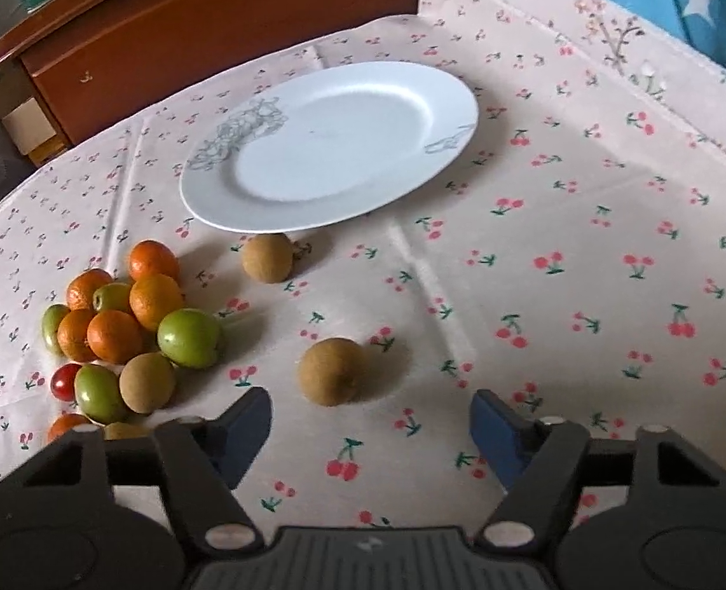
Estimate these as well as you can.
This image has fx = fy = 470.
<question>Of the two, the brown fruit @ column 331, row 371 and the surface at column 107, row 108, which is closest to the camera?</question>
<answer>The brown fruit @ column 331, row 371.</answer>
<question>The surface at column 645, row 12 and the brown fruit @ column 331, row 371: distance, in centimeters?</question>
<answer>Roughly 23.4 cm.</answer>
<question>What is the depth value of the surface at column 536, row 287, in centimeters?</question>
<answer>Roughly 20.4 cm.</answer>
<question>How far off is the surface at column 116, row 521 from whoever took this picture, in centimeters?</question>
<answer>Roughly 5.5 cm.</answer>
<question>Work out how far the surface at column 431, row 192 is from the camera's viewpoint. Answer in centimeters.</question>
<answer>Roughly 26.5 cm.</answer>
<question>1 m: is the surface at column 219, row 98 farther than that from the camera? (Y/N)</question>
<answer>N.</answer>
